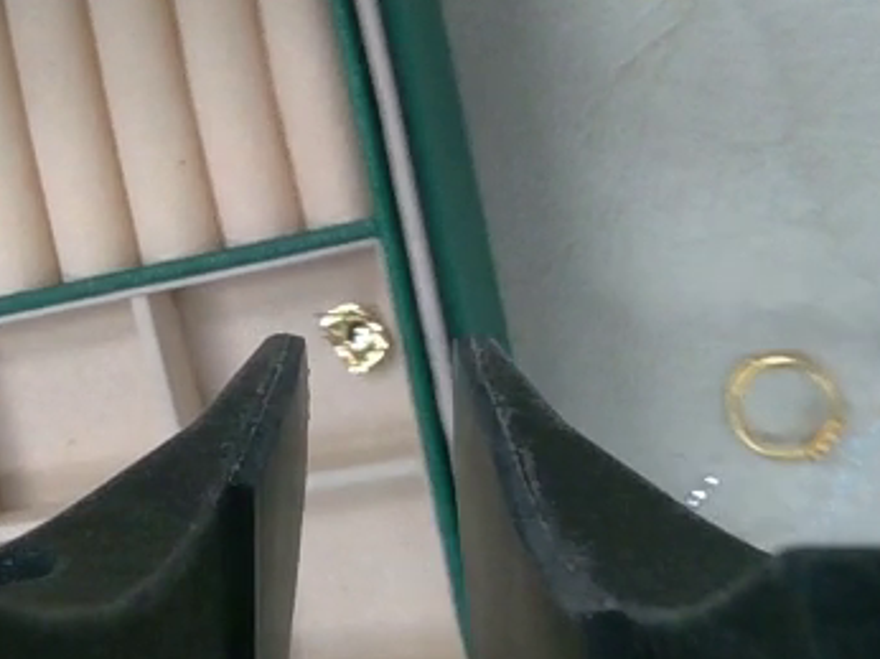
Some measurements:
**When a scanner sweeps this picture from top to bottom, does it reach the gold stud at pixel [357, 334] earlier than the jewelry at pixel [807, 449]?**
yes

**Does the jewelry lie within pixel columns 0 to width / 2?**
no

**If this photo were rotated 90 degrees clockwise, would the jewelry end up below or above the gold stud?**
below

**Printing this photo line by line beginning at the top, would the gold stud start printing earlier than the jewelry?**
yes

